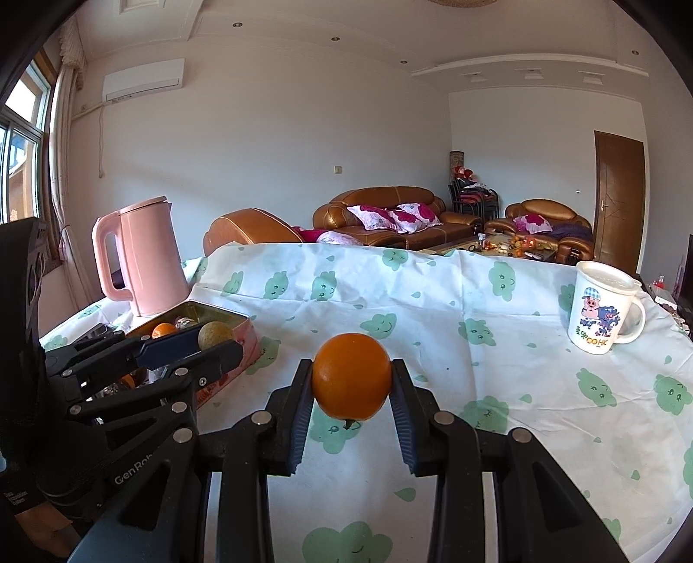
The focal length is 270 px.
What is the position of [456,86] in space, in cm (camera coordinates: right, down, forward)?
(181.1, -360.0, 318.0)

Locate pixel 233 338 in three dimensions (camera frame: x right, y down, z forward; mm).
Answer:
(-74, 26, 156)

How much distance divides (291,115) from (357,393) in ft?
9.87

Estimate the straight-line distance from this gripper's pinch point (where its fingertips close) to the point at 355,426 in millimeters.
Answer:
94

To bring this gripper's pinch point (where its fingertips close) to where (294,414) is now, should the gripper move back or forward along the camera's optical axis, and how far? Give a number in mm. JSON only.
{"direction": "back", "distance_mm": 48}

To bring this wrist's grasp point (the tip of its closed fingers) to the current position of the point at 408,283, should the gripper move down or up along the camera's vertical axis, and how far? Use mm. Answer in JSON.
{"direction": "up", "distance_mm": 60}

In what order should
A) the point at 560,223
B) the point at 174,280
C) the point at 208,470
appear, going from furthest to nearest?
the point at 560,223, the point at 174,280, the point at 208,470

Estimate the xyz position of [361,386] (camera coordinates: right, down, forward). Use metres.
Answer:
(0.004, 0.035, 0.101)

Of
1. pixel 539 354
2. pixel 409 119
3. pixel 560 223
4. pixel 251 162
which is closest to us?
pixel 539 354

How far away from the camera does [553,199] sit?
9.515ft

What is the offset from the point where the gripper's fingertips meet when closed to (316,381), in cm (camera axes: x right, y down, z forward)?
(-1.5, -0.2, -2.3)

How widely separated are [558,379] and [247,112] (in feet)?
9.52

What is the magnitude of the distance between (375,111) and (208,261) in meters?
3.41

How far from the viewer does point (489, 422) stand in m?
0.18

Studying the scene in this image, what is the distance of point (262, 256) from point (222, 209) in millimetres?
2127

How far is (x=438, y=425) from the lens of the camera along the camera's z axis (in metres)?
0.07

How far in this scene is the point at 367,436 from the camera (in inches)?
7.29

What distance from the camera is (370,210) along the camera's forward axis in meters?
2.56

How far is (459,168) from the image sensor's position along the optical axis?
145.88 inches

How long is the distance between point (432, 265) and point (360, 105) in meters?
3.32

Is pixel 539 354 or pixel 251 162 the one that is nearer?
pixel 539 354

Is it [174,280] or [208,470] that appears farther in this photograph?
[174,280]

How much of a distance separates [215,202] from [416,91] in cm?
343.5

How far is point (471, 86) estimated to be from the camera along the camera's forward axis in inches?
120.89

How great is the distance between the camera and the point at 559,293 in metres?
0.31

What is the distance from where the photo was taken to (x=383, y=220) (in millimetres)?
2496

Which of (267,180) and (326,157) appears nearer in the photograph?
(267,180)
